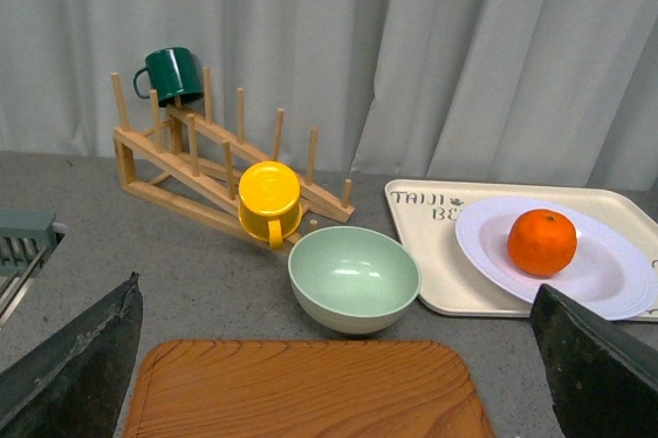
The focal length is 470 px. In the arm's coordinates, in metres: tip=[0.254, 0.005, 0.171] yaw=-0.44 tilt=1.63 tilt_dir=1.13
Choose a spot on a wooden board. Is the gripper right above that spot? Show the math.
Wooden board: pixel (314, 417)
Where the gripper would land: below the picture
Offset right in the picture ≈ 0.017 m
Offset up in the picture ≈ 0.188 m
Picture right, in the arm's axes = (cos(yaw), sin(yaw)) = (cos(-0.44), sin(-0.44)) = (0.905, -0.426)
Picture up, in the arm's axes = (-sin(yaw), cos(yaw)) = (0.426, 0.905)
Move = offset right × picture right + offset up × picture up = 0.017 × (0.905, -0.426) + 0.188 × (0.426, 0.905) = (0.095, 0.163) m
Goal = tip + move = (0.254, 0.005) + (0.095, 0.163) = (0.349, 0.168) m
Length of the move = √(0.095² + 0.163²) = 0.189 m
Lined up (within 0.02 m)? 0.189 ≥ 0.02, so no
